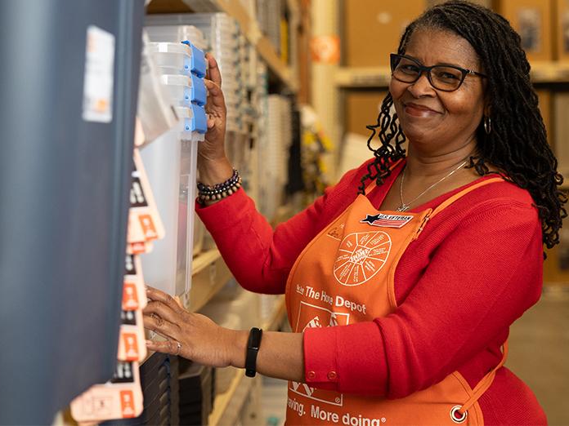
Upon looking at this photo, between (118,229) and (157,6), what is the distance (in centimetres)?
133

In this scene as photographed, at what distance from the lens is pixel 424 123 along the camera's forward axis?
4.73 feet

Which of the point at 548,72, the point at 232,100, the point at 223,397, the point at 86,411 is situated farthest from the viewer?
the point at 548,72

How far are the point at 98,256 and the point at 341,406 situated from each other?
83cm

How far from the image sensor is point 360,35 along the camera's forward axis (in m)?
6.30

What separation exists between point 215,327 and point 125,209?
1.51 feet

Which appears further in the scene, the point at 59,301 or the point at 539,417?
the point at 539,417

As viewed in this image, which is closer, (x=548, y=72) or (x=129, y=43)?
(x=129, y=43)

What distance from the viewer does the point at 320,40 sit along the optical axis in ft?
19.2

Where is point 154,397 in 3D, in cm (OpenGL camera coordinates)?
(-24, -34, -136)

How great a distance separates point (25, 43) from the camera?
53 cm

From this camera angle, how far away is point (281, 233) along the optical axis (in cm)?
170

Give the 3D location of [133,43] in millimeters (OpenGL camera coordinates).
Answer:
(-132, 149, -652)

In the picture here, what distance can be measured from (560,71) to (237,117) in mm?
5413

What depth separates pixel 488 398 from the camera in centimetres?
137

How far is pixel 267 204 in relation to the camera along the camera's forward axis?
2.71 meters

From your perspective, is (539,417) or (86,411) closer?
(86,411)

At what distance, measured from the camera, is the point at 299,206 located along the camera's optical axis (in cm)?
388

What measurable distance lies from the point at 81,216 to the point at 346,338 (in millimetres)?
638

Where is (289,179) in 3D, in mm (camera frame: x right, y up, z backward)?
(25, 152, -3408)

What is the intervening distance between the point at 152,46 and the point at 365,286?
1.80 ft

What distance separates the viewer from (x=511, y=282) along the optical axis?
124 centimetres

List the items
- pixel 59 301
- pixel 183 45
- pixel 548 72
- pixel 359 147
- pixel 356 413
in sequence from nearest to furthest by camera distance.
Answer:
pixel 59 301 → pixel 183 45 → pixel 356 413 → pixel 359 147 → pixel 548 72
